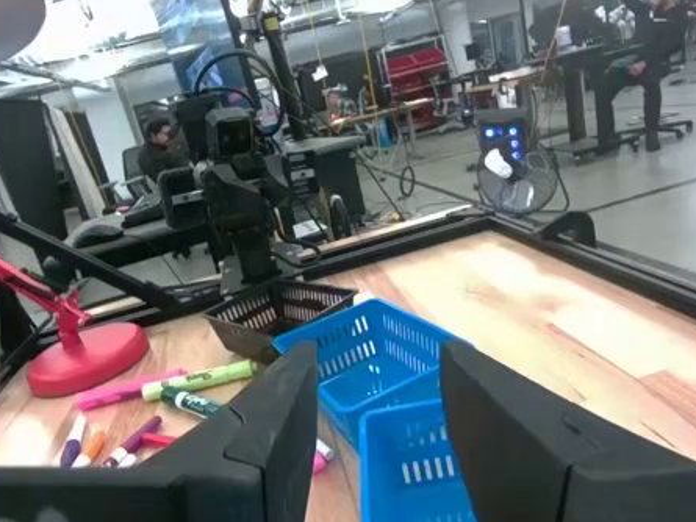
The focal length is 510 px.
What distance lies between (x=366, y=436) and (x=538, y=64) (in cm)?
464.4

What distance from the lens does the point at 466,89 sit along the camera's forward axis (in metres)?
4.29

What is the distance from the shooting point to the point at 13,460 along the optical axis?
464 millimetres

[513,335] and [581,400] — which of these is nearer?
[581,400]

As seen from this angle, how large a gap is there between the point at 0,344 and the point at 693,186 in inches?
156.12

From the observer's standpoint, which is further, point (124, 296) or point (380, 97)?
point (380, 97)

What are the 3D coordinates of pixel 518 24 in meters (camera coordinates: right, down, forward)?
(1.403, -1.957, 4.260)

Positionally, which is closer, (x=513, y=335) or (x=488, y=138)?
(x=513, y=335)

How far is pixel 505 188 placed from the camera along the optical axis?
3622mm

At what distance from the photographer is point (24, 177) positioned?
3.14 m

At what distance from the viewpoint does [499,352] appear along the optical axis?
1.521 ft

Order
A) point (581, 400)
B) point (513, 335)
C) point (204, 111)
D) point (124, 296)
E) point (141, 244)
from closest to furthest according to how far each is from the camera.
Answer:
point (581, 400)
point (513, 335)
point (204, 111)
point (124, 296)
point (141, 244)

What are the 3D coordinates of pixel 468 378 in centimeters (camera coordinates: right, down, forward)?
(2.1, 2.0, 8.8)

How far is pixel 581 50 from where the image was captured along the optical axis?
419.5 centimetres

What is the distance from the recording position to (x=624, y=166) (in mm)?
4121

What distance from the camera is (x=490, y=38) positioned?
431.6 cm

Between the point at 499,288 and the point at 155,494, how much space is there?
1.927ft

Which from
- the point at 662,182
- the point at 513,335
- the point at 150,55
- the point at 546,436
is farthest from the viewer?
the point at 150,55

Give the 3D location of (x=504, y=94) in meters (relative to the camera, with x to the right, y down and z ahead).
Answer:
(1.302, -1.391, 4.305)

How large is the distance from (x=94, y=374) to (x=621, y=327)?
1.828 feet

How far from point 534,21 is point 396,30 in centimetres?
111.7

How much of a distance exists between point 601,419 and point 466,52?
4756mm

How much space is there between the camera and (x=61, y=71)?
4.08 meters
